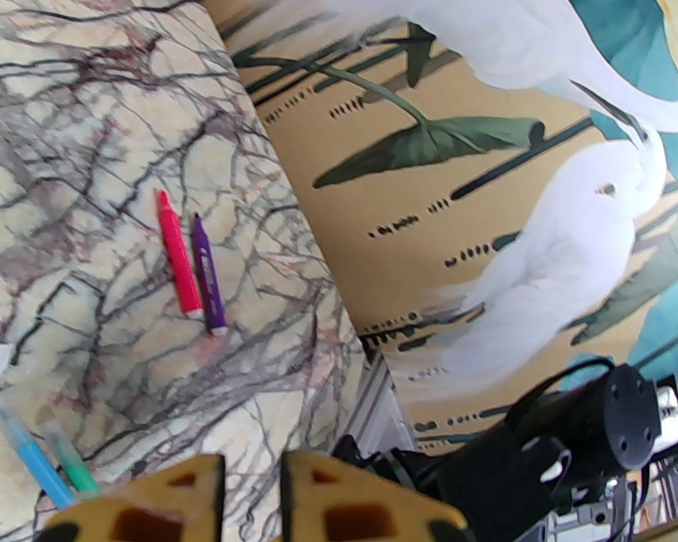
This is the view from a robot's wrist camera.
**Question:** Tell me the distance from the camera to the spot at pixel x=352, y=60.
(a) 356 millimeters (b) 2491 millimeters (c) 681 millimeters (d) 1303 millimeters
**Answer:** (c) 681 millimeters

**Question:** Tell me the distance from the camera to the spot at pixel x=316, y=177.
(a) 348 millimeters (b) 755 millimeters
**Answer:** (b) 755 millimeters

**Question:** Tell me the distance from the camera to the spot at pixel x=196, y=282.
(a) 1433 millimeters (b) 2530 millimeters (c) 460 millimeters (d) 812 millimeters
**Answer:** (c) 460 millimeters

**Question:** Tell me the distance from the camera to the spot at pixel x=24, y=172.
(a) 308 millimeters (b) 515 millimeters
**Answer:** (a) 308 millimeters

**Question:** Tell me the distance from the camera to the spot at pixel x=359, y=204.
(a) 3071 millimeters (b) 754 millimeters (c) 373 millimeters (d) 1521 millimeters
**Answer:** (b) 754 millimeters

